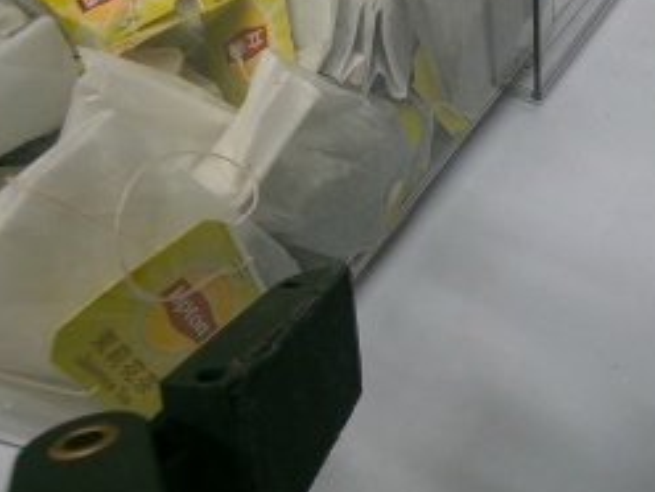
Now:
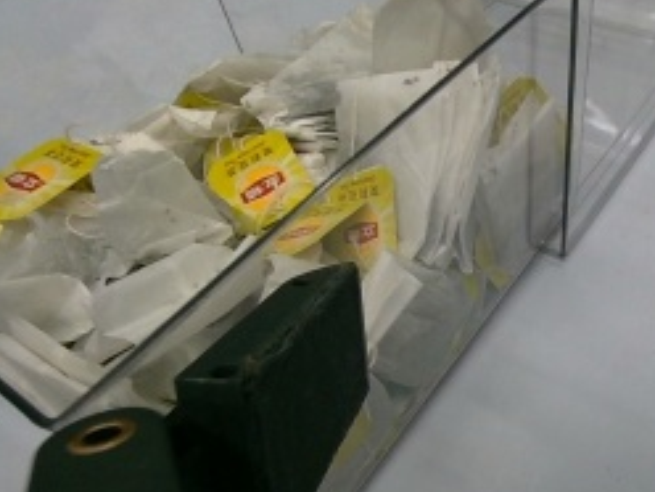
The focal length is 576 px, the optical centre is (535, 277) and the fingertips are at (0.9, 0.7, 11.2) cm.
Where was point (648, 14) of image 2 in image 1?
out of view
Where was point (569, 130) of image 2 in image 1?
out of view
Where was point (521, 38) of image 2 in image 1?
out of view
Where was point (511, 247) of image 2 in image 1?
[464, 73]
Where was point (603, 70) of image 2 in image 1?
out of view
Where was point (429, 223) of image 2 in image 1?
[336, 20]
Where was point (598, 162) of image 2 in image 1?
out of view
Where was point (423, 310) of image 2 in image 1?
[339, 148]
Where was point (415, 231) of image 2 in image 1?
[318, 31]
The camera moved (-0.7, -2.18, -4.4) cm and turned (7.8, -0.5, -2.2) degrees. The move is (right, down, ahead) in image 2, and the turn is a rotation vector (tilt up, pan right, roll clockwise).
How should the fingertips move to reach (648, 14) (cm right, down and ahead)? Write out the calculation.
Match in image 1: out of view, so can't triangulate
Depth ≈ 20.4 cm
Right of the camera = (x - centre x) * depth / focal length = (648 - 535) * 20.4 / 576 = 4.0 cm
Down from the camera = (y - centre y) * depth / focal length = (14 - 277) * 20.4 / 576 = -9.3 cm
From the fingertips = (right, down, depth) - fingertips = (4.0, -9.3, 20.4) - (0.9, 0.7, 11.2) = (3.1, -10.0, 9.2) cm
Would closing now pinch that exact spot? no
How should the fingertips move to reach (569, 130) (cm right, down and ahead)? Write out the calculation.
Match in image 1: out of view, so can't triangulate
Depth ≈ 18.0 cm
Right of the camera = (x - centre x) * depth / focal length = (569 - 535) * 18.0 / 576 = 1.1 cm
Down from the camera = (y - centre y) * depth / focal length = (130 - 277) * 18.0 / 576 = -4.6 cm
From the fingertips = (right, down, depth) - fingertips = (1.1, -4.6, 18.0) - (0.9, 0.7, 11.2) = (0.2, -5.3, 6.8) cm
Would closing now pinch that exact spot? no
